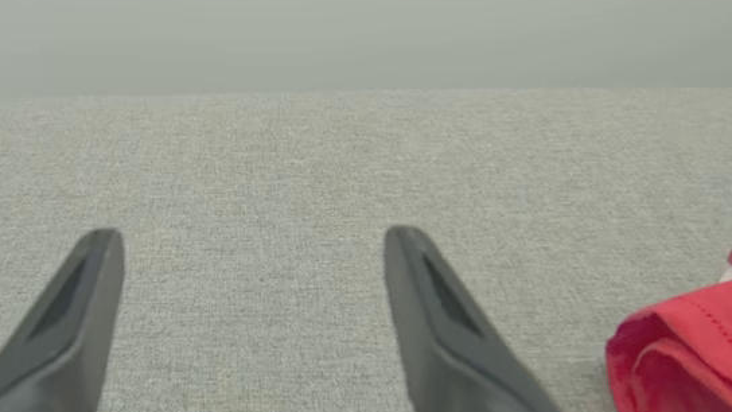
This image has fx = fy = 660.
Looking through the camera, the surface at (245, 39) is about 26.9 in away.
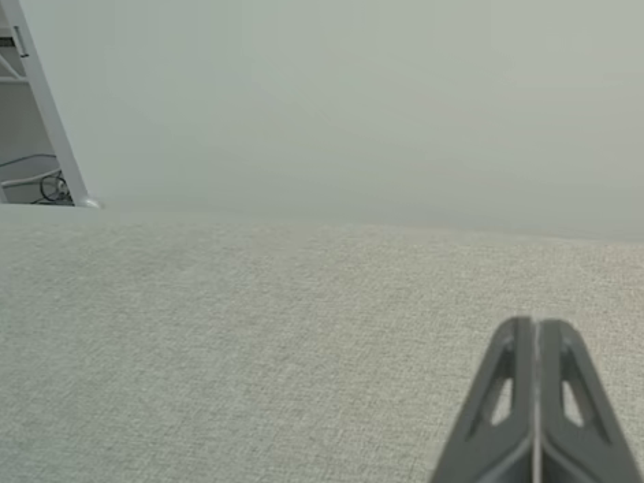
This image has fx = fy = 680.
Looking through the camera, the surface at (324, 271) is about 17.6 in away.
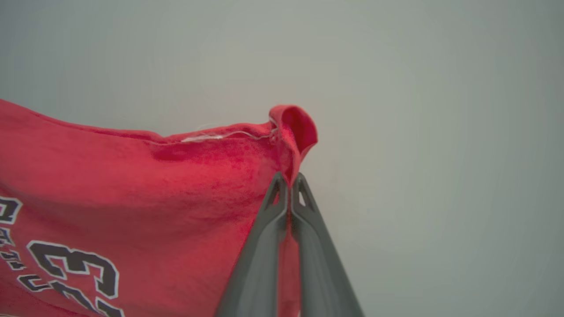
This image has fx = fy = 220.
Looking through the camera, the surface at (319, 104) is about 10.9 in away.
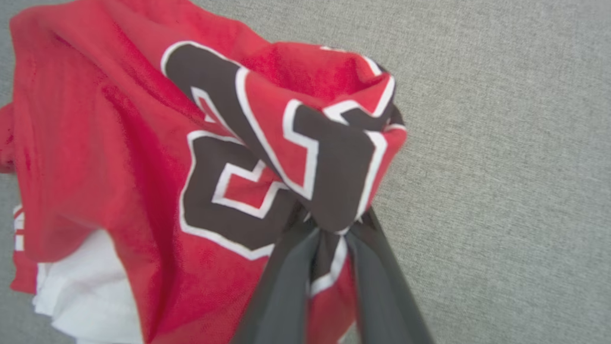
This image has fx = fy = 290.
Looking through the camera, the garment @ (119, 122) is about 4.5 in away.
